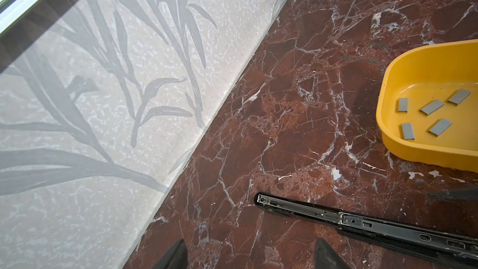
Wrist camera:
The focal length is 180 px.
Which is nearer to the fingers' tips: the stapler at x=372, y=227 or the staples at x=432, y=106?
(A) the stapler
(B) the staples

(A) the stapler

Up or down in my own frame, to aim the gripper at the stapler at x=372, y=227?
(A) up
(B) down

(B) down

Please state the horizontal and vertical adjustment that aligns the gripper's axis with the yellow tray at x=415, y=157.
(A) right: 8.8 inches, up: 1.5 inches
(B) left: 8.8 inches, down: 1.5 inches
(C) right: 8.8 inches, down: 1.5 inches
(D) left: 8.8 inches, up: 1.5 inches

(C) right: 8.8 inches, down: 1.5 inches

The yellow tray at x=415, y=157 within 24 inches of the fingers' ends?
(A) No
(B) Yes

(B) Yes

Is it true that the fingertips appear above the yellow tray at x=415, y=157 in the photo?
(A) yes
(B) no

(B) no

